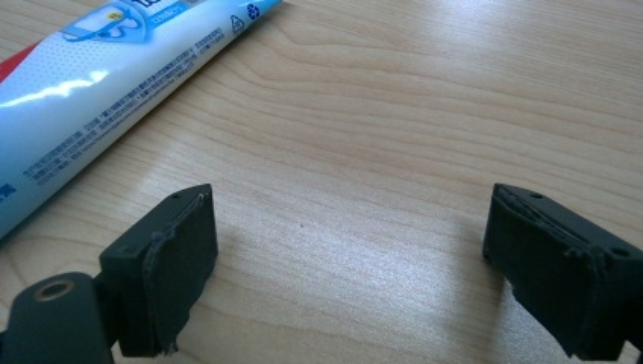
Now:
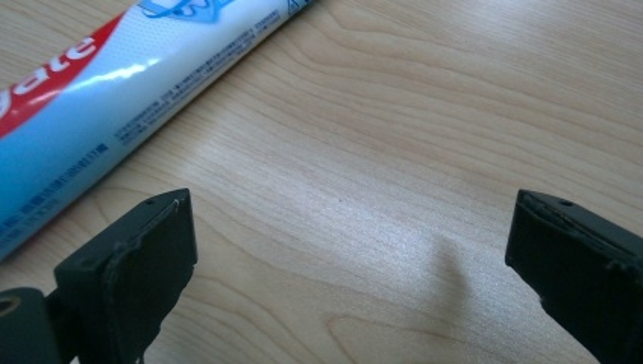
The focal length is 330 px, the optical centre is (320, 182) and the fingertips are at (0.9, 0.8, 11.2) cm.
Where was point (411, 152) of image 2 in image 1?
[379, 163]
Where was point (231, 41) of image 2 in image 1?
[168, 62]
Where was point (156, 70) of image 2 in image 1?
[77, 96]
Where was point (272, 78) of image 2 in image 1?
[219, 99]
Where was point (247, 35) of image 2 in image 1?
[187, 55]
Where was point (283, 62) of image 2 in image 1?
[231, 82]
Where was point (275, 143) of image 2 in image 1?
[224, 168]
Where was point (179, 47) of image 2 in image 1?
[105, 70]
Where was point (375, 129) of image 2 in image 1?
[336, 143]
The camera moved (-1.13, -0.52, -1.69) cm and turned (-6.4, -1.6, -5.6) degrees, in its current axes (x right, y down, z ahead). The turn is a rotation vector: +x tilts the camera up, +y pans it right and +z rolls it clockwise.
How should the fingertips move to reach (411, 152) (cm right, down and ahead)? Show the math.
Same point in image 1: (379, 163)
Lens distortion: small
Corrected for the turn = (379, 163) rotated by (6.4, 1.6, 5.6) degrees = (393, 132)
Shift in y = 132 - 152 = -20 px
Pixels from centre = 132 - 182 = -50 px
Depth = (focal length * move down - pixels from centre * move ahead) / shift = (330 * (-0.52) - (-50) * (-1.69)) / (-20) = (-171.6 - 84.5) / (-20) = -256.1 / (-20) = 12.8 cm
Right of the camera = (x - centre x) * depth / focal length = (411 - 320) * 12.8 / 330 = 3.5 cm
Down from the camera = (y - centre y) * depth / focal length = (152 - 182) * 12.8 / 330 = -1.2 cm
Offset = (right, down, depth) - fingertips = (3.5, -1.2, 12.8) - (0.9, 0.8, 11.2) = (2.6, -2.0, 1.6) cm
Would closing now pinch that exact spot? no
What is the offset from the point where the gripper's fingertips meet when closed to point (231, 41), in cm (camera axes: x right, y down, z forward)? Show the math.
Same point in image 1: (168, 62)
Lens distortion: small
Corrected for the turn = (168, 62) rotated by (6.4, 1.6, 5.6) degrees = (186, 5)
Shift in x = 186 - 231 = -45 px
Pixels from centre = 186 - 320 = -134 px
Depth = (focal length * move right - pixels from centre * move ahead) / shift = (330 * (-1.13) - (-134) * (-1.69)) / (-45) = (-372.9 - 226.46) / (-45) = -599.36 / (-45) = 13.3 cm
Right of the camera = (x - centre x) * depth / focal length = (231 - 320) * 13.3 / 330 = -3.6 cm
Down from the camera = (y - centre y) * depth / focal length = (41 - 182) * 13.3 / 330 = -5.7 cm
Offset = (right, down, depth) - fingertips = (-3.6, -5.7, 13.3) - (0.9, 0.8, 11.2) = (-4.5, -6.5, 2.1) cm
Would closing now pinch that exact spot? no
